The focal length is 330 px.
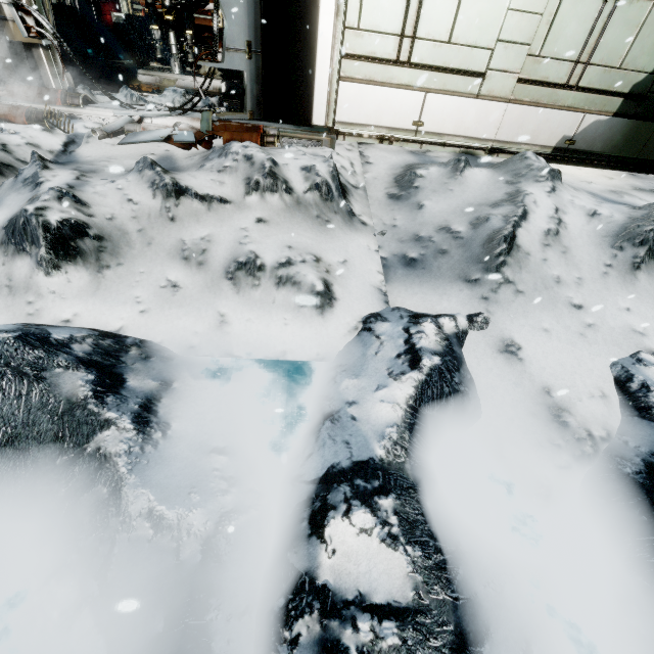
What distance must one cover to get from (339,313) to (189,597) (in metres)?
2.77

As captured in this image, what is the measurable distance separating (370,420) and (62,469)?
2.36 m

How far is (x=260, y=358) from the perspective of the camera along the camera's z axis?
3463 mm

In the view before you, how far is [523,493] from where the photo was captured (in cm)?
277

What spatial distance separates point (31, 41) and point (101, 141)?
6.86 ft

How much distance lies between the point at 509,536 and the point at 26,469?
3.68 m

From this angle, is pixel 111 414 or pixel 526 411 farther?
pixel 526 411

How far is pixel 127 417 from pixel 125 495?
58 centimetres

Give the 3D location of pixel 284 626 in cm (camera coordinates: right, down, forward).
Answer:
(-24, 167, 182)

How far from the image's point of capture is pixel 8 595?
6.67 ft

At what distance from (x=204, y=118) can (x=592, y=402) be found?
7430mm

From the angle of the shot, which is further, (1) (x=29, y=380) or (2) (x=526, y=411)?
(2) (x=526, y=411)

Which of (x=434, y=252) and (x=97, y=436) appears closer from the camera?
(x=97, y=436)

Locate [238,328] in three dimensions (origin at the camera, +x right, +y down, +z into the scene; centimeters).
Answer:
(-97, 2, 360)

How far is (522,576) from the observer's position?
7.66 feet

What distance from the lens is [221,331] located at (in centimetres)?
356

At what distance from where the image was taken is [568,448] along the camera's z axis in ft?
9.84

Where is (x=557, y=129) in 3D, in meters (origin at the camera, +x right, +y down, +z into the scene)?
(5.14, -4.41, 7.30)

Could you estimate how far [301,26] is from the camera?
6.10 metres

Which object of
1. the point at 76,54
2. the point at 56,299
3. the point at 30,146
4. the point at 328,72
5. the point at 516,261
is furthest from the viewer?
the point at 76,54

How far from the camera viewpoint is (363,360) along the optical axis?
344 cm

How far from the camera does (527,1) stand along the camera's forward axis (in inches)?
233

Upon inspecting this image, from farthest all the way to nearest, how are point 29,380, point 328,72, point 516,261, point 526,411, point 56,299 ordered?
point 328,72 → point 516,261 → point 56,299 → point 526,411 → point 29,380
